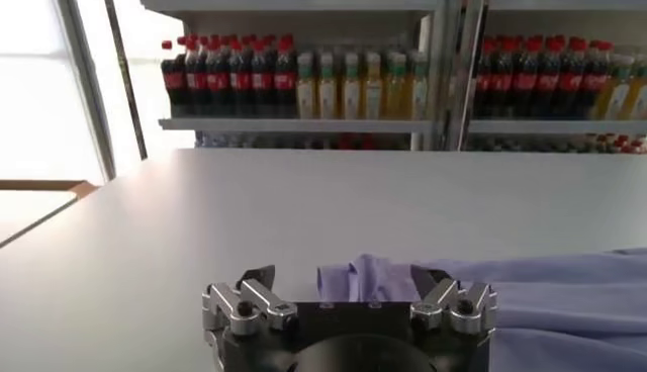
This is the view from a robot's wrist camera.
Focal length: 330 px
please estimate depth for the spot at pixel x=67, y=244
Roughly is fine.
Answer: around 33 centimetres
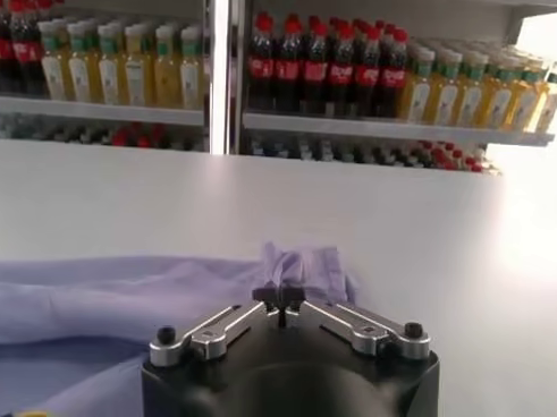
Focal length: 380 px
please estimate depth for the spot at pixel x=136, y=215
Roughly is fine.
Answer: around 36 centimetres
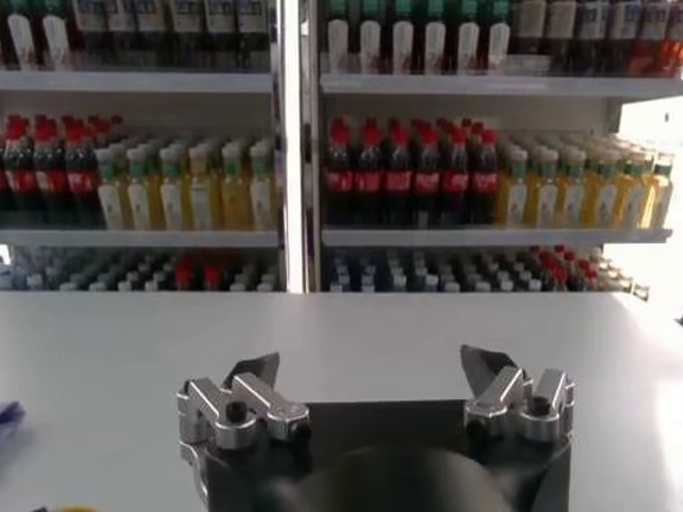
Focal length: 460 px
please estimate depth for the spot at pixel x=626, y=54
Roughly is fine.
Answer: around 104 centimetres
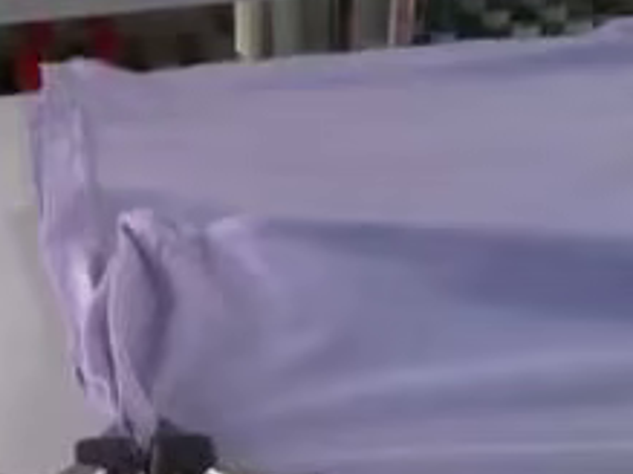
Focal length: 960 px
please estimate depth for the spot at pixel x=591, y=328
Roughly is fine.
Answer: around 30 centimetres
